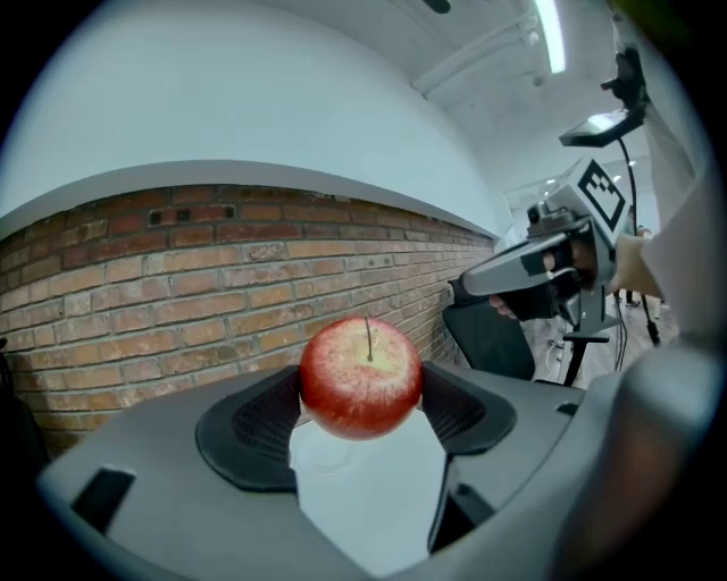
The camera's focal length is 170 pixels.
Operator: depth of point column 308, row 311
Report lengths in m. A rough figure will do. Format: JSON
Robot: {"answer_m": 0.46}
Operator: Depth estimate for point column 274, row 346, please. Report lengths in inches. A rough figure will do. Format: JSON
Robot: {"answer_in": 16}
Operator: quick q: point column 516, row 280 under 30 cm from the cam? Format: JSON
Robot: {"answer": true}
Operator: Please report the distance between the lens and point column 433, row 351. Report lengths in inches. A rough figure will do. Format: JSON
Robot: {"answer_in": 34}
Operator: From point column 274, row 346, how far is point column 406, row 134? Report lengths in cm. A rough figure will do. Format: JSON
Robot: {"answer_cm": 104}
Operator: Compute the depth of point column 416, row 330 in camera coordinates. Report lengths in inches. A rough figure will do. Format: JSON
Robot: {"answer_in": 30}
